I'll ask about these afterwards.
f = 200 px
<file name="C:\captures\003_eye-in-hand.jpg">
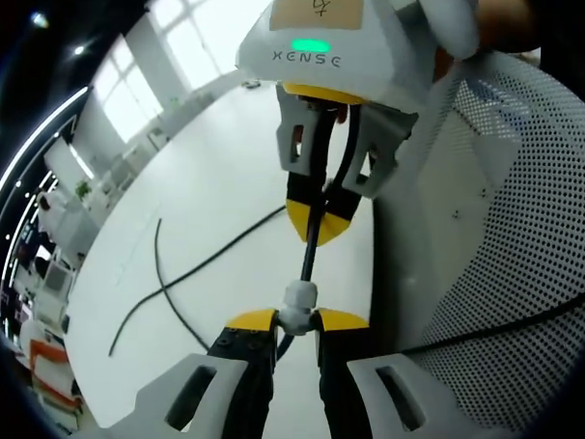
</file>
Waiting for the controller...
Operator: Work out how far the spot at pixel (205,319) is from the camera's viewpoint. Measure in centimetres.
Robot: The range from the camera to the spot at pixel (205,319) is 24.3 cm.
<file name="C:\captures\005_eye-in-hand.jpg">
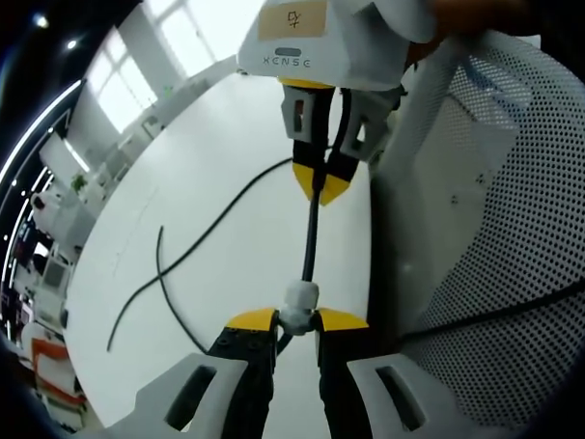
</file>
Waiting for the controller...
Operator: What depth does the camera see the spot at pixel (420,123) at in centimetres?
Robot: Measured from the camera, the spot at pixel (420,123) is 17.6 cm away.
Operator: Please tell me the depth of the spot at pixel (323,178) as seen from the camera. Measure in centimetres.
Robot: From where the picture was taken, the spot at pixel (323,178) is about 16.8 cm away.
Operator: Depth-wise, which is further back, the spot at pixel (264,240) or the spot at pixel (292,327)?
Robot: Out of the spot at pixel (264,240) and the spot at pixel (292,327), the one further from the camera is the spot at pixel (264,240).
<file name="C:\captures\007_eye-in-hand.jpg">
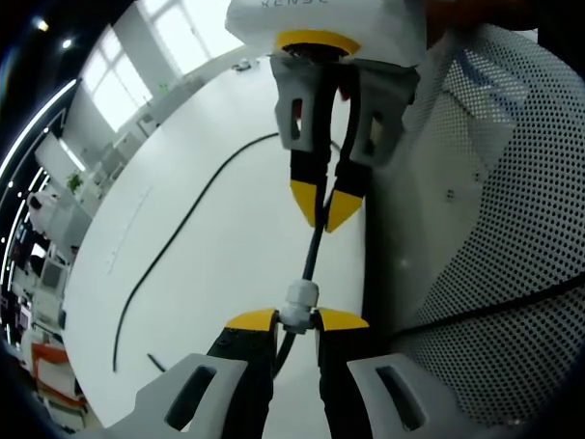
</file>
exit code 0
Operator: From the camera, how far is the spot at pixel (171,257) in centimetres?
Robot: The z-distance from the camera to the spot at pixel (171,257) is 30.3 cm.
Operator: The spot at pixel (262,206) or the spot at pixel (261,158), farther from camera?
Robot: From the camera's viewpoint, the farther of the spot at pixel (262,206) and the spot at pixel (261,158) is the spot at pixel (261,158).
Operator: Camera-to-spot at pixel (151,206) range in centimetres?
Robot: The spot at pixel (151,206) has a depth from the camera of 42.7 cm.
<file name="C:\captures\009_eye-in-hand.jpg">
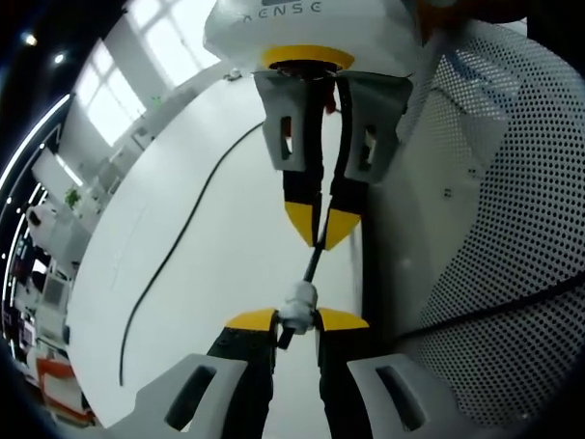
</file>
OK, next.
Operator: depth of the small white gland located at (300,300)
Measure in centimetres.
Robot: The distance from the camera to the small white gland located at (300,300) is 11.6 cm.
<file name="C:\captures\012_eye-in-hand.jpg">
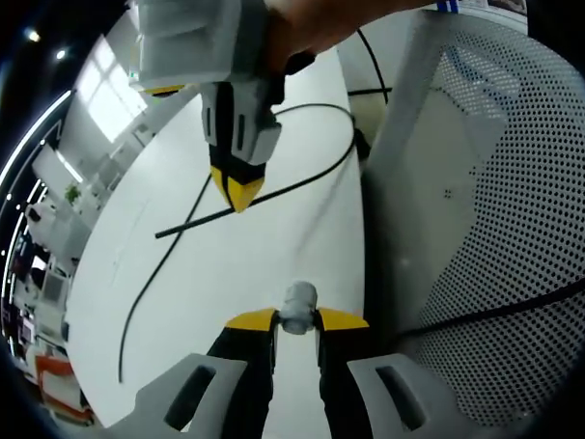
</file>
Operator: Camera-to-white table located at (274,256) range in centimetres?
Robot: The camera's distance to the white table located at (274,256) comes out to 25.0 cm.
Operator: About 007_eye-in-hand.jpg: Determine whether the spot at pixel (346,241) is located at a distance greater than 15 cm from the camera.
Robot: yes
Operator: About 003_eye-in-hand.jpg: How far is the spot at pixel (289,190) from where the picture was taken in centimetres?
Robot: The spot at pixel (289,190) has a depth from the camera of 15.1 cm.
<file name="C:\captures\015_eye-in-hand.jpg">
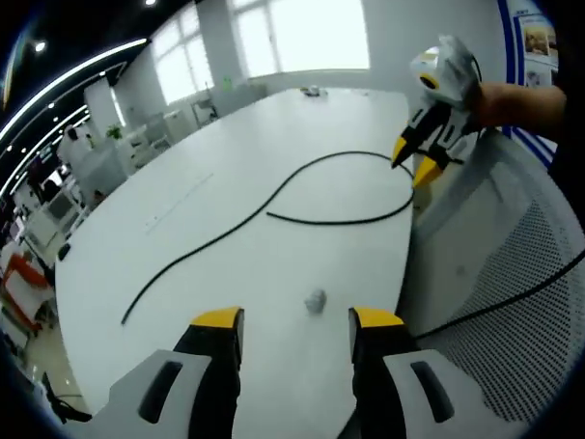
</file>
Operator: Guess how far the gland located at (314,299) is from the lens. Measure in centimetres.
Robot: The scene depth at the gland located at (314,299) is 26.8 cm.
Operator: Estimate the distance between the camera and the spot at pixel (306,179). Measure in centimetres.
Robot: The camera is separated from the spot at pixel (306,179) by 49.6 cm.
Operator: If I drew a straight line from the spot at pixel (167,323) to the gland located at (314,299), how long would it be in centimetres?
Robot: Measured point to point, the spot at pixel (167,323) and the gland located at (314,299) are 24.9 cm apart.
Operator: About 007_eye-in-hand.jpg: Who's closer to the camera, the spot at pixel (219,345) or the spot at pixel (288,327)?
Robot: In the comparison between the spot at pixel (219,345) and the spot at pixel (288,327), the closer to the camera is the spot at pixel (219,345).
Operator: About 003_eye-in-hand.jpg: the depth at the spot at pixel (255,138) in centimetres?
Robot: The range from the camera to the spot at pixel (255,138) is 55.4 cm.
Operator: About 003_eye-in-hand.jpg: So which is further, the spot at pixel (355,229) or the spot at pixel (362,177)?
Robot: Measured from the camera, the farther of the spot at pixel (355,229) and the spot at pixel (362,177) is the spot at pixel (355,229).
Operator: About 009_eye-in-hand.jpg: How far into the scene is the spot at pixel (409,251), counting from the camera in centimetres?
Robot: Along the camera's viewing axis, the spot at pixel (409,251) is 19.0 cm out.
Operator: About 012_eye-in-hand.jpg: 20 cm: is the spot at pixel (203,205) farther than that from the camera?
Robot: yes
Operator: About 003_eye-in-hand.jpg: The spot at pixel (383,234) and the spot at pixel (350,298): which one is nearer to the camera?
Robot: Measured from the camera, the closer of the spot at pixel (383,234) and the spot at pixel (350,298) is the spot at pixel (350,298).
